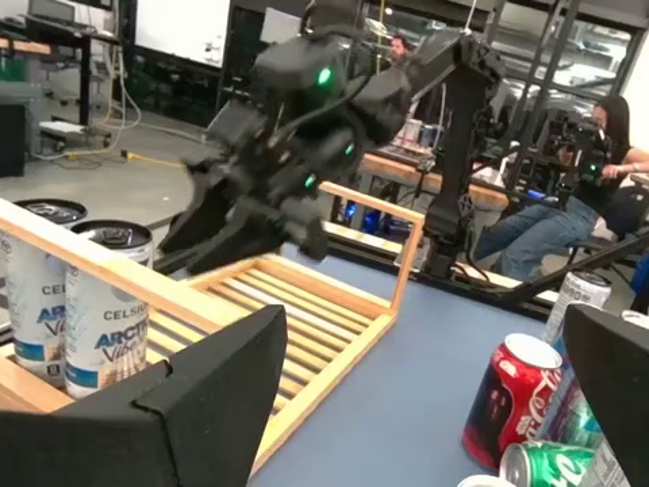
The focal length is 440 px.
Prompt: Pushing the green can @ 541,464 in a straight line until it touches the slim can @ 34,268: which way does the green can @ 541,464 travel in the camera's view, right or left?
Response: left

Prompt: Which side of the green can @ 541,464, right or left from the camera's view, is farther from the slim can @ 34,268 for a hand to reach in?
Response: right

